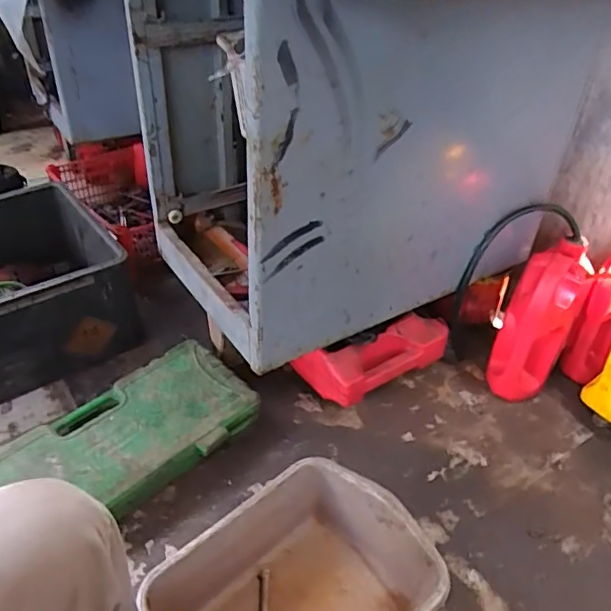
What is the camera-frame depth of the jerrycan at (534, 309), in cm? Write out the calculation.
Edges: (580, 240), (505, 400)
Actual span across the view ≈ 33.8 cm
Span in the image = sqrt((580 - 505)^2 + (400 - 240)^2) = 177 px
Focal length ≈ 570 px
Distance from the camera = focal length * actual span / span in the image = 570 * 33.8 / 177 = 108.8 cm
